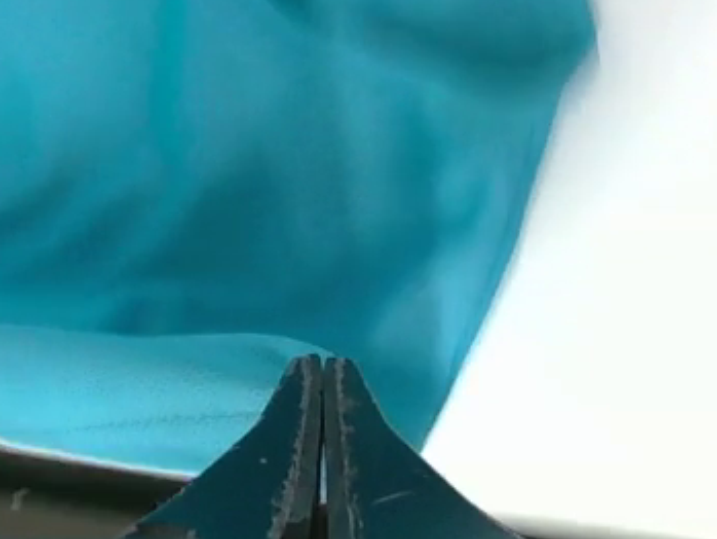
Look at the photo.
I want to know how far pixel (629, 159) is from the camera. Answer in cm. Roughly is fine.
The camera sees pixel (629, 159) at a depth of 23 cm.
I want to know how far pixel (183, 334) is from the camera. Answer in cm. Roughly is fine.
The camera sees pixel (183, 334) at a depth of 29 cm.
I want to know how far pixel (120, 252) is from the camera. Answer in cm. Roughly is fine.
The camera sees pixel (120, 252) at a depth of 29 cm.
I want to know how far pixel (83, 243) is from the camera. Answer in cm. Roughly is fine.
The camera sees pixel (83, 243) at a depth of 29 cm.
I want to know how far pixel (681, 455) is from the camera. Answer in cm. Roughly is fine.
The camera sees pixel (681, 455) at a depth of 25 cm.
I want to know how far pixel (713, 519) is from the camera. Answer in cm. Roughly is fine.
The camera sees pixel (713, 519) at a depth of 26 cm.
Say the depth of pixel (247, 136). Answer in cm. Roughly is fine.
Relative to the camera, pixel (247, 136) sits at a depth of 26 cm.
